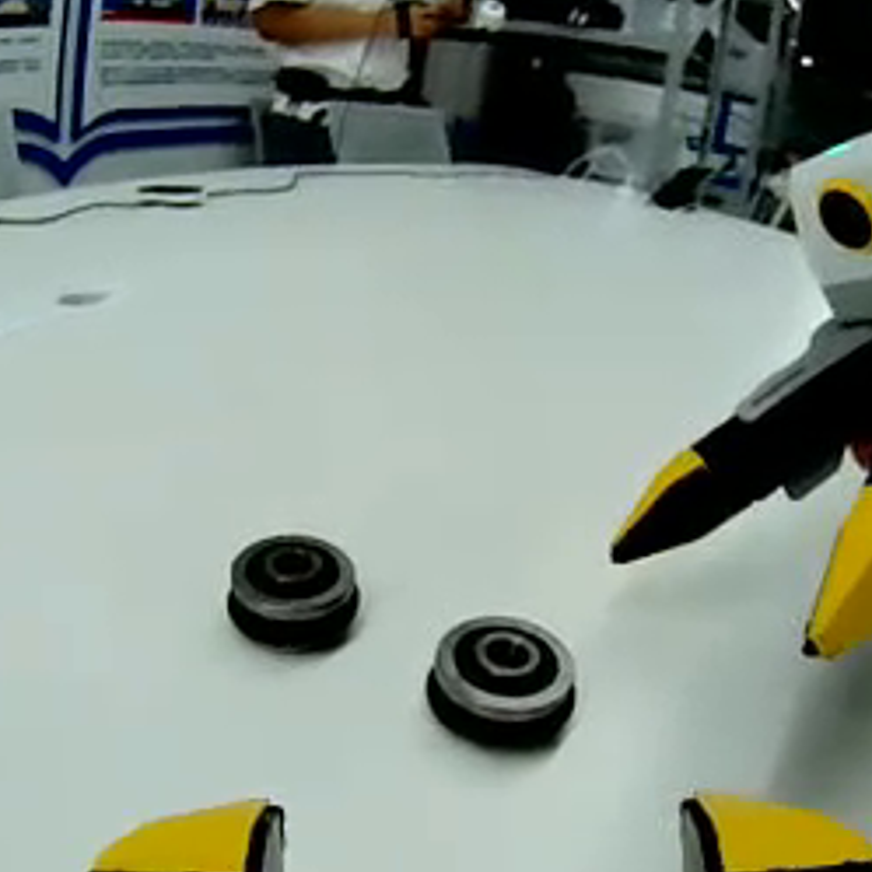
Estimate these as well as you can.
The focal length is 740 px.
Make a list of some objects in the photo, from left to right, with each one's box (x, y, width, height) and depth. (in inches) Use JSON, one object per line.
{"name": "black round bearing", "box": [228, 536, 133, 115], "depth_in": 8.9}
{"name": "grey mesh chair", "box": [333, 105, 119, 60], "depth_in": 64.3}
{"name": "black round bearing", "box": [427, 616, 151, 133], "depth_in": 8.0}

